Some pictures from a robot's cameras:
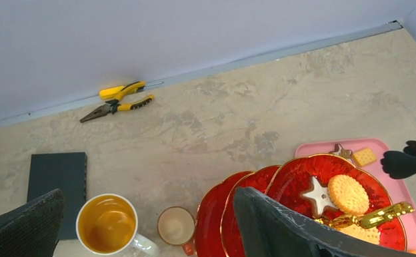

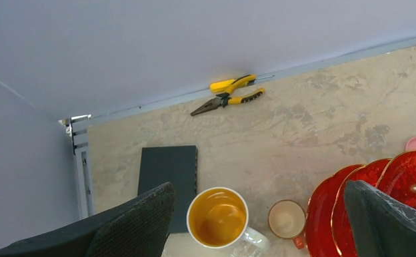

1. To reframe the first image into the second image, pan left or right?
Left.
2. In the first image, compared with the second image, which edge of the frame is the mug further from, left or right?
Right.
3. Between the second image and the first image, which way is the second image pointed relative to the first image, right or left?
Left.
